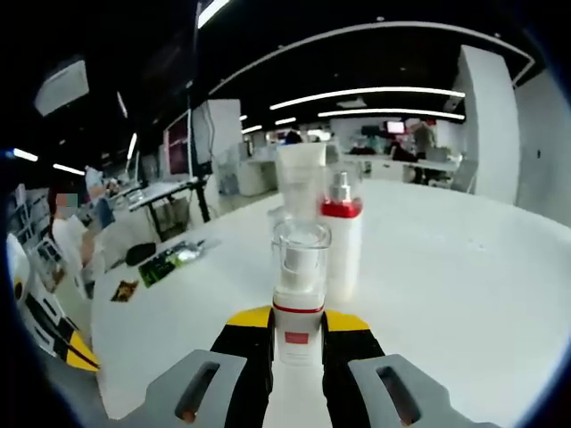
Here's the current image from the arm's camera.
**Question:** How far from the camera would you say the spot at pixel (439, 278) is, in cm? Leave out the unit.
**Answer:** 22.0

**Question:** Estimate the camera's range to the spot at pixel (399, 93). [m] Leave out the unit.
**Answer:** 3.098

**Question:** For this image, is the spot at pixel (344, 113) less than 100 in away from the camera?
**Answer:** No

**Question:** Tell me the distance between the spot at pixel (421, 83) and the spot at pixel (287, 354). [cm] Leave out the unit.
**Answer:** 474.9

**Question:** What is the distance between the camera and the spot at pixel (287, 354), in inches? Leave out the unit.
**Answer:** 4.4

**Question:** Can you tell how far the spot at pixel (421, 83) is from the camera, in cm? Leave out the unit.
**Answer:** 252.8

